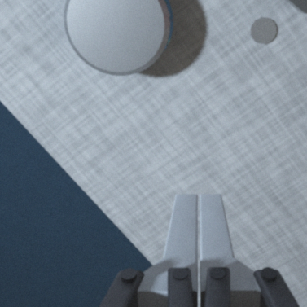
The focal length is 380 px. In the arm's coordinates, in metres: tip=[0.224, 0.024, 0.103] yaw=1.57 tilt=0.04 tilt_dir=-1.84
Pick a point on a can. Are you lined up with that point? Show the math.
Can: pixel (118, 20)
Spot straight below the gripper: (206, 89)
Offset right in the picture: about -0.068 m
Offset up in the picture: about 0.065 m
Picture right, in the arm's axes = (cos(yaw), sin(yaw)) = (cos(1.57), sin(1.57)) = (0.001, 1.000)
Picture up, in the arm's axes = (-sin(yaw), cos(yaw)) = (-1.000, 0.001)
Move = offset right * picture right + offset up * picture up = -0.068 * (0.001, 1.000) + 0.065 * (-1.000, 0.001) = (-0.065, -0.068) m
Goal = tip + move = (0.224, 0.024) + (-0.065, -0.068) = (0.159, -0.044) m
Length of the move = sqrt((-0.065)^2 + (-0.068)^2) = 0.094 m
Lined up (within 0.02 m)? 0.094 >= 0.02, so no
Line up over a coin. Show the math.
Coin: pixel (263, 30)
Spot straight below the gripper: (206, 89)
Offset right in the picture: about 0.050 m
Offset up in the picture: about 0.053 m
Picture right, in the arm's axes = (cos(yaw), sin(yaw)) = (cos(1.57), sin(1.57)) = (0.001, 1.000)
Picture up, in the arm's axes = (-sin(yaw), cos(yaw)) = (-1.000, 0.001)
Move = offset right * picture right + offset up * picture up = 0.050 * (0.001, 1.000) + 0.053 * (-1.000, 0.001) = (-0.053, 0.050) m
Goal = tip + move = (0.224, 0.024) + (-0.053, 0.050) = (0.171, 0.074) m
Length of the move = sqrt((-0.053)^2 + 0.050^2) = 0.073 m
Lined up already (within 0.02 m)? 0.073 >= 0.02, so no
